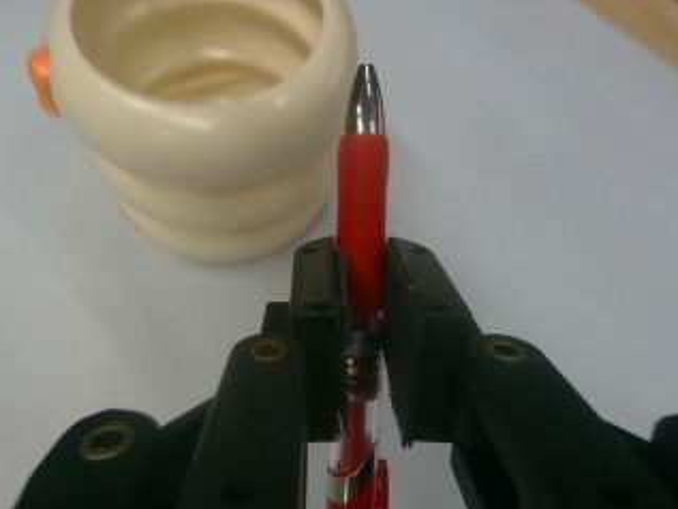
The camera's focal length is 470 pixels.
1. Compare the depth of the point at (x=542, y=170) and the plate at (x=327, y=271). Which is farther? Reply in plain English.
This photo doesn't show any plate.
2. Is the point at (x=214, y=360) further back in the scene than the point at (x=146, y=159)?
yes
